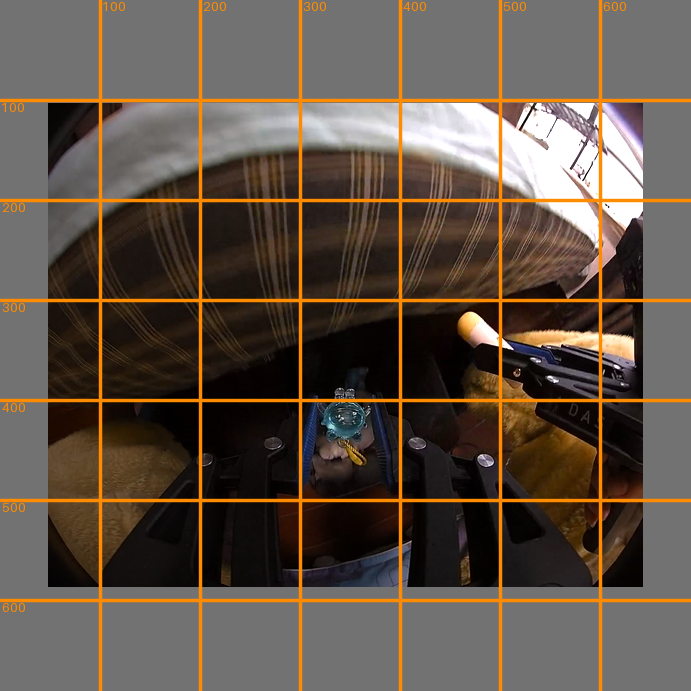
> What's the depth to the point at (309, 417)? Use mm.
approximately 98 millimetres
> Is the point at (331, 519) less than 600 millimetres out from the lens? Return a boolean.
true
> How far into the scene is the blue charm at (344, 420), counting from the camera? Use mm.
approximately 114 millimetres
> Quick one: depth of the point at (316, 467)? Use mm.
approximately 377 millimetres
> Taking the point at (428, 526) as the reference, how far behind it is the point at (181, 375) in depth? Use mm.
approximately 100 millimetres
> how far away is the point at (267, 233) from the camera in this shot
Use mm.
approximately 77 millimetres
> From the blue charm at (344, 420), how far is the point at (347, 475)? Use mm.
approximately 337 millimetres
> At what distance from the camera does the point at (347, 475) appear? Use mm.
approximately 379 millimetres
